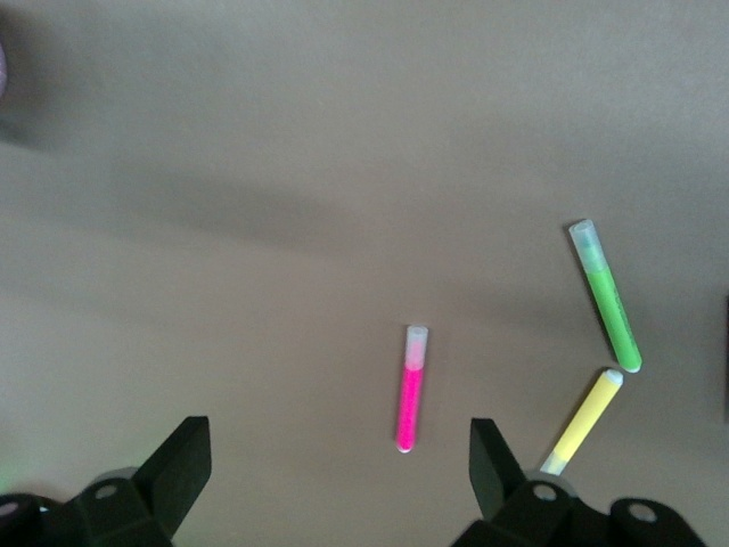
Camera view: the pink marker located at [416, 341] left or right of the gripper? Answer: right
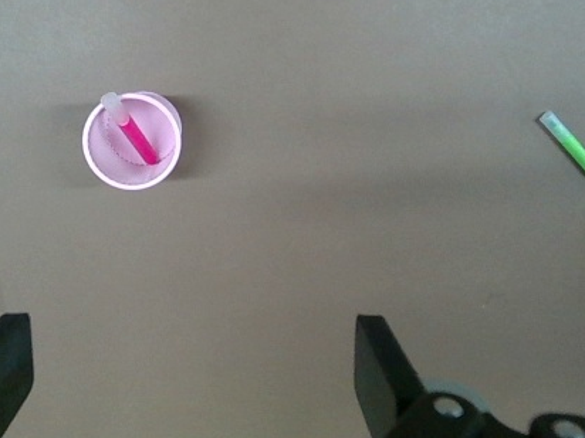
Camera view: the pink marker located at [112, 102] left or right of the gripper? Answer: left
